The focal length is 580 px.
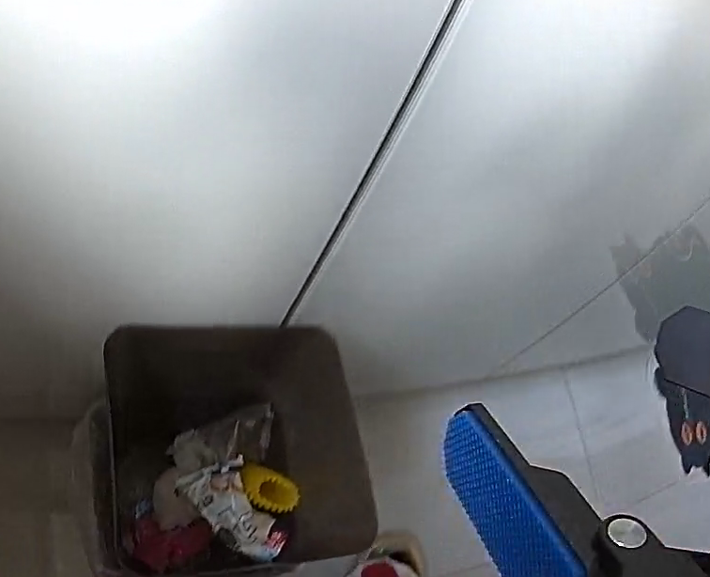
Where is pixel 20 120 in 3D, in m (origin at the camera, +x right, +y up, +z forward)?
(-0.145, 0.074, 0.216)

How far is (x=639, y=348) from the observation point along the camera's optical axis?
1.10m

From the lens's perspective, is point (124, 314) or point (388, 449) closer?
point (124, 314)

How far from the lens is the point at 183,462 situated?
527mm

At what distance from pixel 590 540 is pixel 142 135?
9.59 inches

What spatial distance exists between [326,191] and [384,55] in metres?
0.10

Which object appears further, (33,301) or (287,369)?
(287,369)

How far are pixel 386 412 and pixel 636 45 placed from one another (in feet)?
2.15

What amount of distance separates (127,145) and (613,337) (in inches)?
33.20

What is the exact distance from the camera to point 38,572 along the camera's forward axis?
56.6 centimetres

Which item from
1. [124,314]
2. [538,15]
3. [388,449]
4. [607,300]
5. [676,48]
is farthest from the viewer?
[388,449]

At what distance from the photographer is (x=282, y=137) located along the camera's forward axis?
0.906 ft

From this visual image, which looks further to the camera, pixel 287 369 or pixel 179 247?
pixel 287 369

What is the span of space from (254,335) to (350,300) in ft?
0.28

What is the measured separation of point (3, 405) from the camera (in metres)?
0.53

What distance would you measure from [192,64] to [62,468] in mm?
606

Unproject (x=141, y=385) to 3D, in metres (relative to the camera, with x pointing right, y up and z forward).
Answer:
(-0.191, -0.091, 0.496)

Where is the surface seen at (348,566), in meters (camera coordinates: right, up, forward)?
(0.009, -0.371, 0.718)

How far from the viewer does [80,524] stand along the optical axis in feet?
1.96

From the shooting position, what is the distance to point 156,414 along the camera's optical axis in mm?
556

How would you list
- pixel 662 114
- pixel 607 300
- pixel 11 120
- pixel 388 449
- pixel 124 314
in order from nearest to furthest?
pixel 11 120 < pixel 662 114 < pixel 124 314 < pixel 607 300 < pixel 388 449

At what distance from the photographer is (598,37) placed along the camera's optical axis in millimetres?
261

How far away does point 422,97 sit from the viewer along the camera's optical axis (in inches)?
10.81
